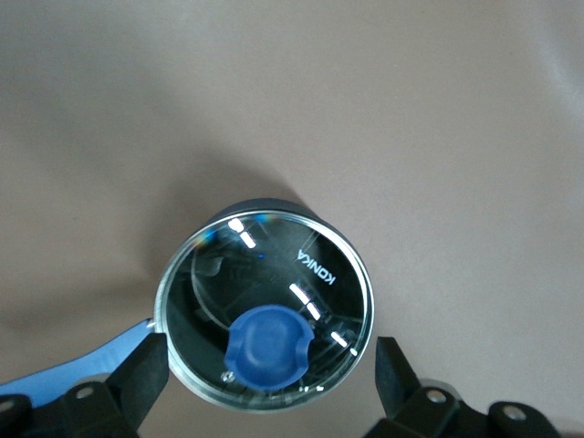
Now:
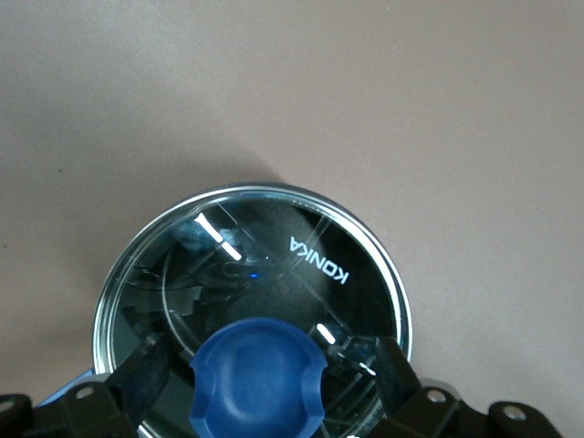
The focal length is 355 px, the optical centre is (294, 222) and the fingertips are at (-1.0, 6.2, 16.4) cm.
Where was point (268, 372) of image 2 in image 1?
[276, 338]
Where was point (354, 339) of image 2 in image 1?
[333, 318]
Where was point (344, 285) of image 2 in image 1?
[331, 285]
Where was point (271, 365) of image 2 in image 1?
[278, 333]
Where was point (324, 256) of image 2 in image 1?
[320, 264]
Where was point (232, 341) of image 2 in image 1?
[255, 317]
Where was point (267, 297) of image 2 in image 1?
[275, 282]
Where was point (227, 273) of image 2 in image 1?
[246, 258]
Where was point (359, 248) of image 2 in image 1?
[346, 261]
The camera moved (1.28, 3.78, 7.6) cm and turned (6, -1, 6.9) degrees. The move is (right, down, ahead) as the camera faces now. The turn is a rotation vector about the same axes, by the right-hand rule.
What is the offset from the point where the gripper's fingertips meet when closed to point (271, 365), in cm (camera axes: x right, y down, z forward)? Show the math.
Same point in image 1: (278, 333)
Lens distortion: small
Without the rotation = (278, 333) rotated by (-6, 1, -6.9) degrees = (300, 376)
Shift in x = 300 - 271 = 29 px
Pixels from centre = 300 - 294 = 6 px
Depth = (focal length * move right - pixels from centre * move ahead) / shift = (355 * 1.28 - 6 * 7.6) / 29 = (454.4 - 45.6) / 29 = 408.8 / 29 = 14.1 cm
Right of the camera = (x - centre x) * depth / focal length = (271 - 294) * 14.1 / 355 = -0.9 cm
Down from the camera = (y - centre y) * depth / focal length = (365 - 222) * 14.1 / 355 = 5.7 cm
Offset = (right, down, depth) - fingertips = (-0.9, 5.7, 14.1) - (-1.0, 6.2, 16.4) = (0.1, -0.5, -2.3) cm
Is that point where the fingertips would close? yes
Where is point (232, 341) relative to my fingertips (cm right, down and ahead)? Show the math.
Same point in image 1: (255, 317)
Lens distortion: small
Without the rotation = (255, 317) rotated by (-6, 1, -6.9) degrees = (274, 362)
Shift in x = 274 - 232 = 42 px
Pixels from centre = 274 - 294 = -20 px
Depth = (focal length * move right - pixels from centre * move ahead) / shift = (355 * 1.28 - (-20) * 7.6) / 42 = (454.4 - (-152)) / 42 = 606.4 / 42 = 14.4 cm
Right of the camera = (x - centre x) * depth / focal length = (232 - 294) * 14.4 / 355 = -2.5 cm
Down from the camera = (y - centre y) * depth / focal length = (341 - 222) * 14.4 / 355 = 4.8 cm
Offset = (right, down, depth) - fingertips = (-2.5, 4.8, 14.4) - (-1.0, 6.2, 16.4) = (-1.5, -1.4, -2.0) cm
Is that point where the fingertips would close? maybe
